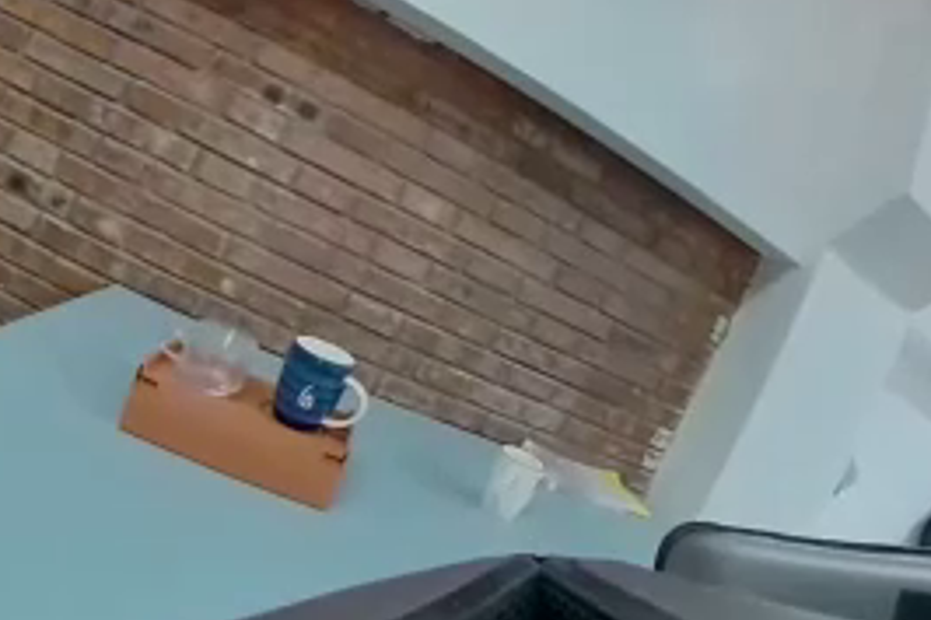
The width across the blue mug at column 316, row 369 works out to 10.3 cm.
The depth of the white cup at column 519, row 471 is 72.6 cm.
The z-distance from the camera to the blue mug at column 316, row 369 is 53.7 cm.
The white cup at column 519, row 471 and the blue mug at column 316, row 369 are 32.9 cm apart.
